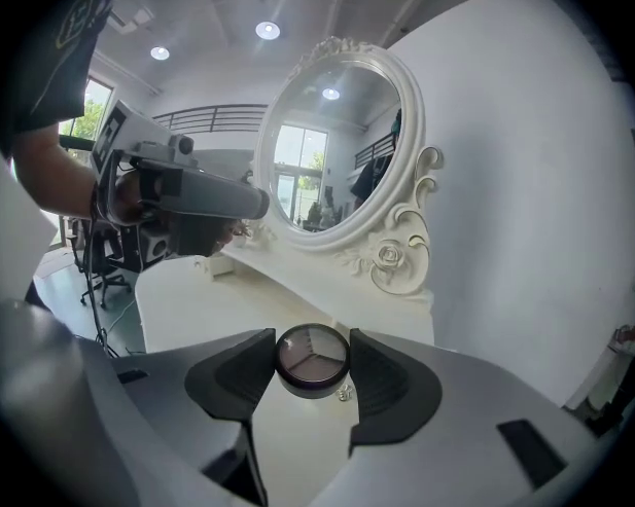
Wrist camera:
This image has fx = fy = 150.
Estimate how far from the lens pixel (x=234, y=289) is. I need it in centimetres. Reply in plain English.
About 43.0 centimeters.
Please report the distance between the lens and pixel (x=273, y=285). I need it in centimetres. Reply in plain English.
It's roughly 49.6 centimeters from the lens.
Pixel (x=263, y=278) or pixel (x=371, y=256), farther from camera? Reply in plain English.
Pixel (x=263, y=278).
